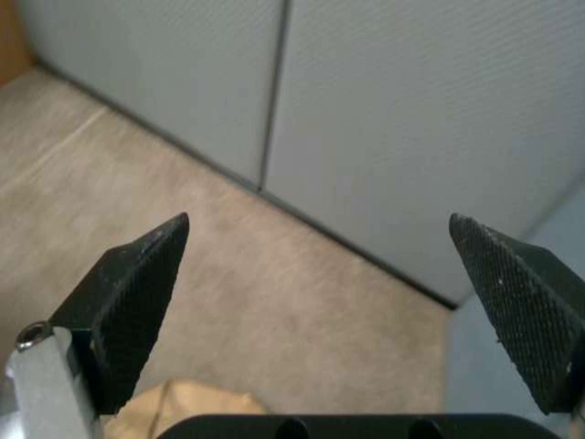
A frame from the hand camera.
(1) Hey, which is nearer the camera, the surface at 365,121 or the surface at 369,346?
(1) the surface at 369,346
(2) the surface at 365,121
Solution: 2
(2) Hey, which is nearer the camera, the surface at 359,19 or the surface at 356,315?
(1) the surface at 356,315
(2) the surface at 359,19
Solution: 2
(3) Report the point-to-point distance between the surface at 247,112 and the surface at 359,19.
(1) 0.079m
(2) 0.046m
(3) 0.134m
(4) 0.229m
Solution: 4
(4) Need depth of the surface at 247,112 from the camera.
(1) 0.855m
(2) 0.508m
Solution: 2
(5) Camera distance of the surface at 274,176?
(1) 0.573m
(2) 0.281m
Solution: 1
